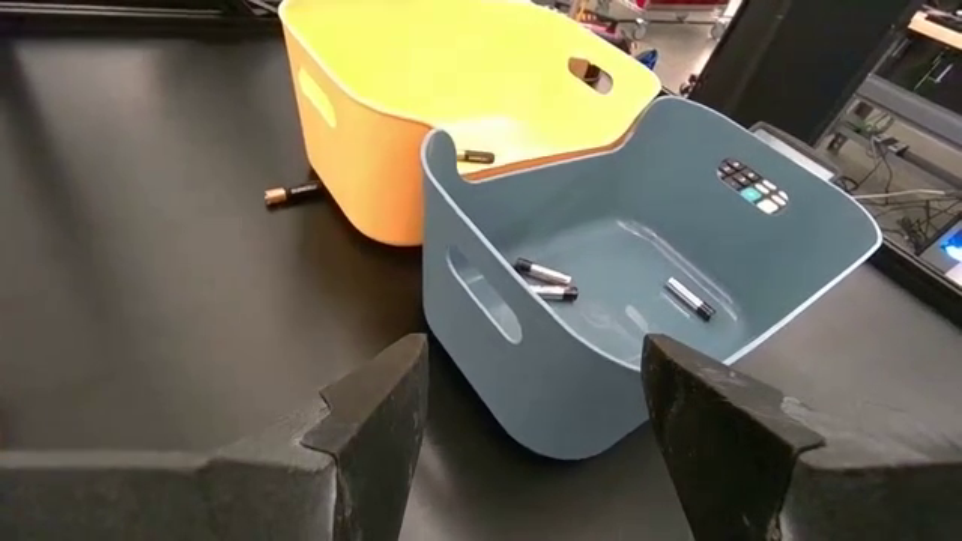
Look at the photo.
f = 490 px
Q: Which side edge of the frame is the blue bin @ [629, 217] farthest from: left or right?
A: left
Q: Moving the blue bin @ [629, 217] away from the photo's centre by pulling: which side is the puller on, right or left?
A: right
